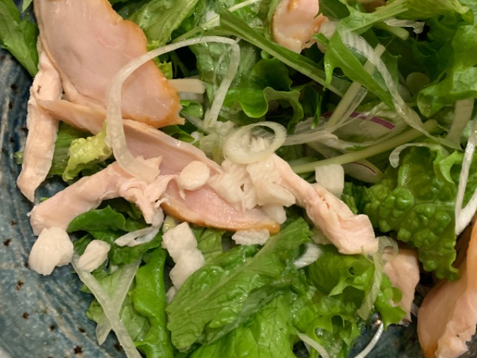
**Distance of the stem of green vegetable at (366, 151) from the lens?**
Maybe 239 mm.

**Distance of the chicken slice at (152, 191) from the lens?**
Maybe 230 mm.

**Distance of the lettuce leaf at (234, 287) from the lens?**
Maybe 214 mm.

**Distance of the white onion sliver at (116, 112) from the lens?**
Maybe 230 mm.

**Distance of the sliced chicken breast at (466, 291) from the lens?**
Maybe 219 mm.

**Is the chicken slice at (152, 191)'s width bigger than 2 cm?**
Yes

